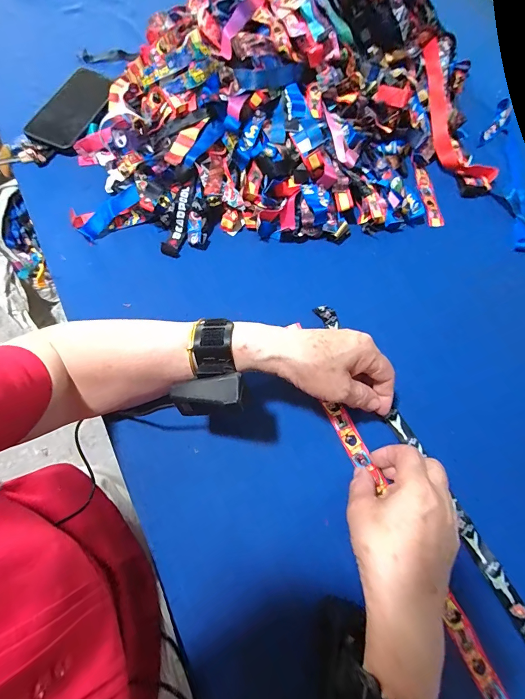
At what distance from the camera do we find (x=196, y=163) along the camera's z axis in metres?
0.449

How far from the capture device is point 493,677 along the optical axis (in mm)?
300

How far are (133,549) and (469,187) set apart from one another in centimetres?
67.6

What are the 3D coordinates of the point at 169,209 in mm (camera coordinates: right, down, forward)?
(-123, -185, 447)

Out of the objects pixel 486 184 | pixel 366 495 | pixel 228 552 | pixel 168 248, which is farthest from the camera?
pixel 486 184

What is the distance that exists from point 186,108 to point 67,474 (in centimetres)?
49.5

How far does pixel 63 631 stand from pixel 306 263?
0.441 meters

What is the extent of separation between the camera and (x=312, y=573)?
0.314m

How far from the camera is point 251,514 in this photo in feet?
1.139

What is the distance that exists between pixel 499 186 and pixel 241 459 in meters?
0.545

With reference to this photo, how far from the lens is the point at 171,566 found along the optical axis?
0.333 metres

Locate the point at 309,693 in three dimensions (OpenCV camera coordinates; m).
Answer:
(0.038, 0.278, 0.275)

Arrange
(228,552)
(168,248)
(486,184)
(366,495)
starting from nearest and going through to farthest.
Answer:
1. (366,495)
2. (228,552)
3. (168,248)
4. (486,184)

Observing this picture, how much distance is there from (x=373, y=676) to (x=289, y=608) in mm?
96

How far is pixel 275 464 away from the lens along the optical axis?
364 millimetres

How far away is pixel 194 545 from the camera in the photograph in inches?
13.30

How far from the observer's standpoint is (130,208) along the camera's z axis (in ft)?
1.494

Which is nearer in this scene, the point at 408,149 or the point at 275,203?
the point at 275,203

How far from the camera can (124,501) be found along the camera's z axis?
0.444 m

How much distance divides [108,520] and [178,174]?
0.442 m

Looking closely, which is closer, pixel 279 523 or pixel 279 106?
pixel 279 523

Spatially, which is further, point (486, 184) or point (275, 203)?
point (486, 184)

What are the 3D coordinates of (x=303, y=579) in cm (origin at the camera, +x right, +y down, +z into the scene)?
(3.8, 21.2, 31.3)
